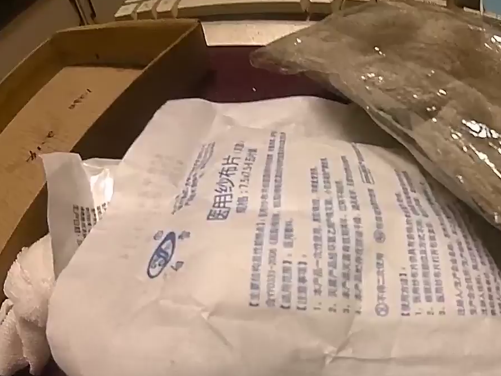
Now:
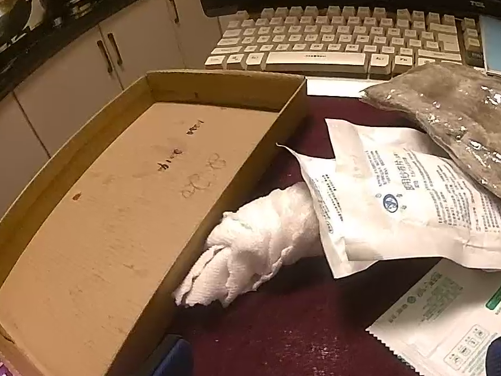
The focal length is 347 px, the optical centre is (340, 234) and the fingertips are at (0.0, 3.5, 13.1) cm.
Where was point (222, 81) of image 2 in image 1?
[117, 36]
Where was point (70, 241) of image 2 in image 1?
out of view
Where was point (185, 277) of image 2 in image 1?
out of view
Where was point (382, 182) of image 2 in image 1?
[178, 205]
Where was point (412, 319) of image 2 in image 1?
out of view
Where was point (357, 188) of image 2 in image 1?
[128, 221]
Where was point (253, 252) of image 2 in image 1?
[32, 322]
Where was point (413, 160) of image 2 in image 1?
[271, 153]
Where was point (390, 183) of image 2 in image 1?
[188, 207]
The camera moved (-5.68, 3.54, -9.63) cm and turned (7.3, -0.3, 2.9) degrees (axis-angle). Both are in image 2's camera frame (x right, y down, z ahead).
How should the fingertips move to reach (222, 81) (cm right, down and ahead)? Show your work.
In image 1: (117, 36)
Lens distortion: too large to triangulate
Depth by eye ≈ 29.3 cm
Right of the camera ≈ -11.2 cm
Down from the camera ≈ -14.5 cm
Offset = (right, down, depth) - fingertips = (-11.2, -14.5, 29.3) - (0.0, 3.5, 13.1) = (-11.2, -18.0, 16.2) cm
Between the fingers? no
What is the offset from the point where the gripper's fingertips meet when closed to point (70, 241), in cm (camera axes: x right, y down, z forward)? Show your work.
In image 1: out of view, so can't triangulate
Depth by eye ≈ 21.4 cm
Right of the camera ≈ -21.4 cm
Down from the camera ≈ 0.6 cm
Offset = (right, down, depth) - fingertips = (-21.4, 0.6, 21.4) - (0.0, 3.5, 13.1) = (-21.4, -2.9, 8.3) cm
Between the fingers? no
